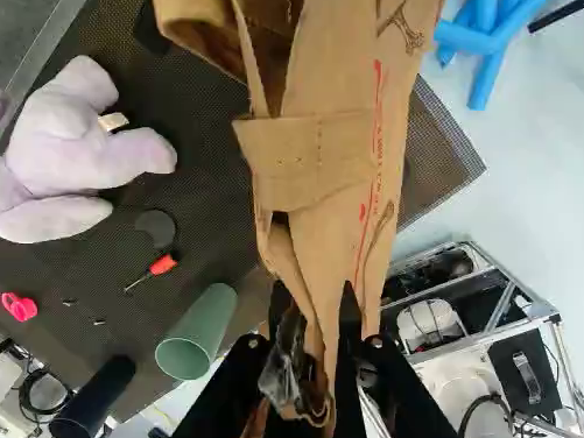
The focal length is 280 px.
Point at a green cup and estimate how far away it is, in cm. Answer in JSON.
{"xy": [180, 355], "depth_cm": 47.2}
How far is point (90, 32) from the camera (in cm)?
44.0
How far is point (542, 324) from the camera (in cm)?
63.3
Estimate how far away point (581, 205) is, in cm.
106.4
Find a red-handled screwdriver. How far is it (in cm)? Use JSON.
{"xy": [164, 265], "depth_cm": 55.2}
